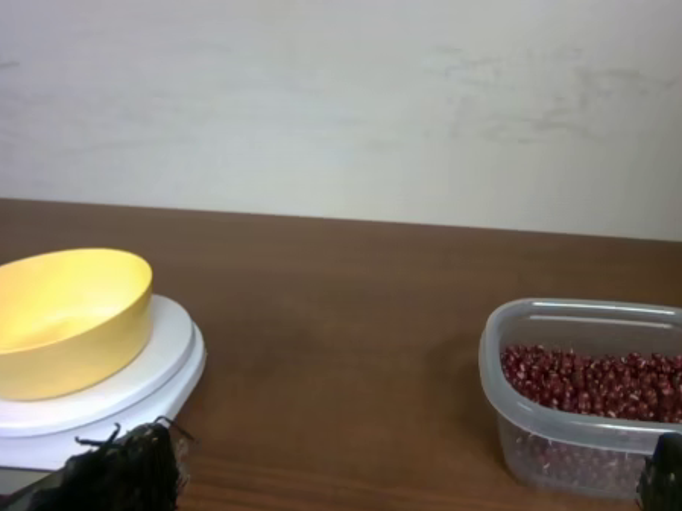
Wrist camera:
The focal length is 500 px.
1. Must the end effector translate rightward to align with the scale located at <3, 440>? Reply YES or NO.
NO
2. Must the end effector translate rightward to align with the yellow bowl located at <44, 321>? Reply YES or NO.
NO
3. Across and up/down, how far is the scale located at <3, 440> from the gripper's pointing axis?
left by 23.6 cm and down by 13.1 cm
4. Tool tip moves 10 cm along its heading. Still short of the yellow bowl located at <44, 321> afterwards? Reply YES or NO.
YES
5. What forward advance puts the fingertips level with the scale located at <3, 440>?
roughly 14.0 cm
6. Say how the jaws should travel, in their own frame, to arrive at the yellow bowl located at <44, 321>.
left by 26.1 cm, down by 10.1 cm and forward by 22.3 cm
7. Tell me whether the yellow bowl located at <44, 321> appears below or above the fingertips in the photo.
above
